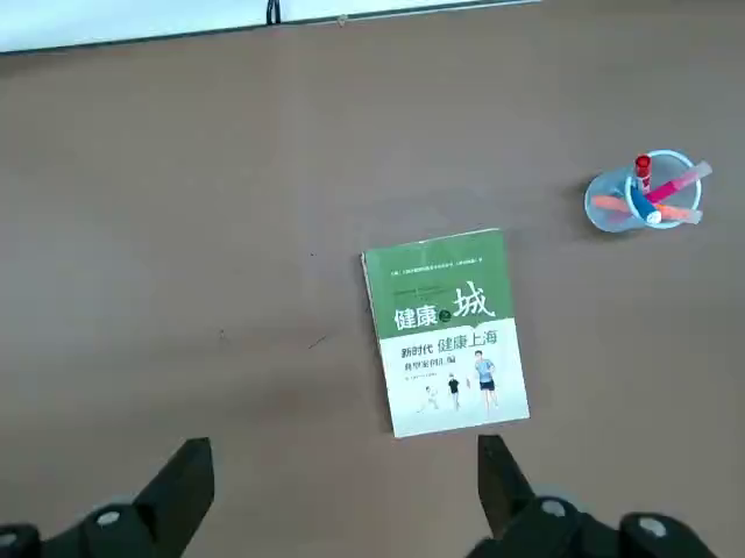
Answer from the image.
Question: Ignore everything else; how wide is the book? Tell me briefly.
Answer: Probably around 17.4 cm.

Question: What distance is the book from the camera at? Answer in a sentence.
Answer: The camera is 56.0 cm from the book.

